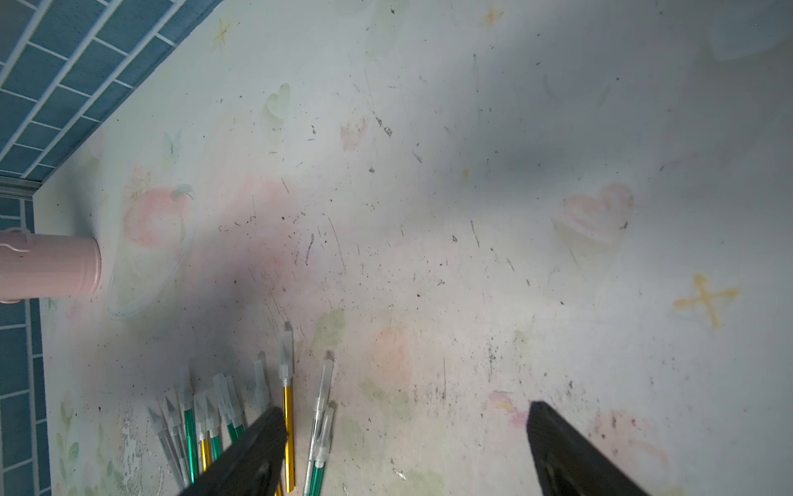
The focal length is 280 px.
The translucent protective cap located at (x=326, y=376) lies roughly 179 mm from the fingertips.
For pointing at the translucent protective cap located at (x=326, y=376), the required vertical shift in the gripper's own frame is down.
